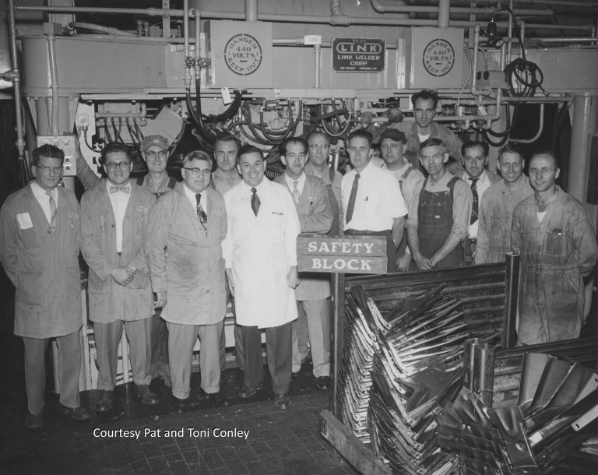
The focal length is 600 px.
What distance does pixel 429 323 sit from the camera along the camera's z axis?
159 inches

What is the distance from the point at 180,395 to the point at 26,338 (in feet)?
4.47

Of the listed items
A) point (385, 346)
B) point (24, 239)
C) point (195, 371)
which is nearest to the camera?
point (385, 346)

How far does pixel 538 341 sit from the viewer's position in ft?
16.9

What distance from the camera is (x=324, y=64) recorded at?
6.43 meters

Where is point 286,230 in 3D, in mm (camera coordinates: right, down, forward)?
(-106, -58, 5242)

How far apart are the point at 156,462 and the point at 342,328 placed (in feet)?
5.42

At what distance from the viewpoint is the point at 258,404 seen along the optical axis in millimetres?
5238

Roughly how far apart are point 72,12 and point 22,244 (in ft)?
7.80

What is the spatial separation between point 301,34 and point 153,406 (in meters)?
4.19

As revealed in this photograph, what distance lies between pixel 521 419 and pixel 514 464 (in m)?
0.20

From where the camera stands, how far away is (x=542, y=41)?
24.3 ft

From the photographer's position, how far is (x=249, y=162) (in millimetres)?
5195

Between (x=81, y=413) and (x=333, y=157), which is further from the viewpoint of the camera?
(x=333, y=157)

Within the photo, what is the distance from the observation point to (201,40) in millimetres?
6004

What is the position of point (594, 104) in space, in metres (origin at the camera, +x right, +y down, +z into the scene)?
(3.42, -1.54, 6.93)

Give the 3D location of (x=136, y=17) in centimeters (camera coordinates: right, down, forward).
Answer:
(-197, -267, 728)

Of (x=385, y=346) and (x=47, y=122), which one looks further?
(x=47, y=122)

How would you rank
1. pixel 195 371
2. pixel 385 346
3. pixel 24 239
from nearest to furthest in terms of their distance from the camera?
1. pixel 385 346
2. pixel 24 239
3. pixel 195 371

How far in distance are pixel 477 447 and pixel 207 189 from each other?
321cm

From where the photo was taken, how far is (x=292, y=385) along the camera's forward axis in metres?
5.65

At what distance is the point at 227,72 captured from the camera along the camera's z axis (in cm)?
599

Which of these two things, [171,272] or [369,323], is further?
[171,272]
